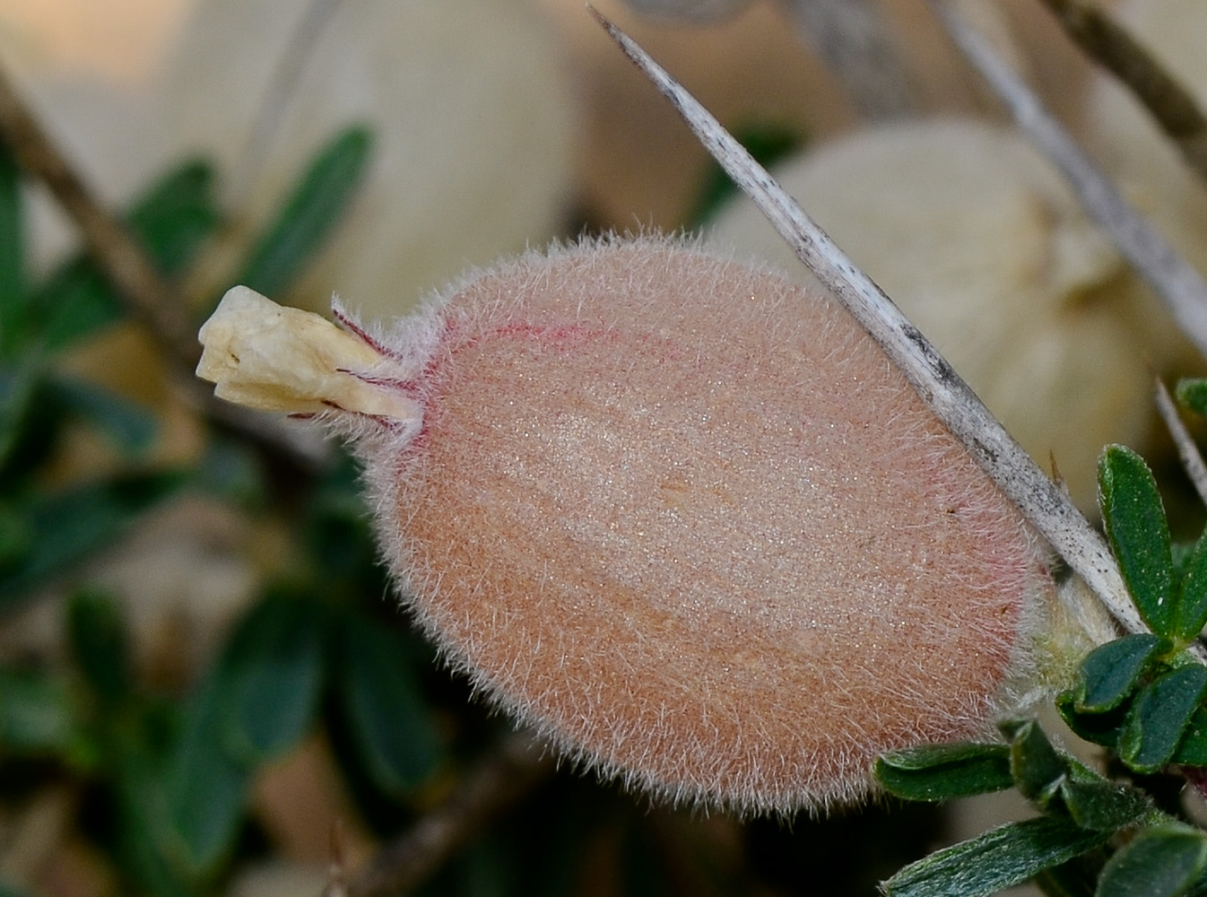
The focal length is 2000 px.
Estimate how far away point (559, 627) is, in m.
0.048
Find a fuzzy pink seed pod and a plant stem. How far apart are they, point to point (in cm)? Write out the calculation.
Fuzzy pink seed pod: pixel (690, 526), depth ≈ 4.7 cm
Plant stem: pixel (906, 352), depth ≈ 4.9 cm
Difference in the image plane ≈ 0.7 cm
Depth difference = 4.9 − 4.7 = 0.2 cm
Straight-line distance = √(difference in the image plane² + depth difference²) = √(0.7² + 0.2²) = 0.7 cm
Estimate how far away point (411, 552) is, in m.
0.049
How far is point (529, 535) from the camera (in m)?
0.047
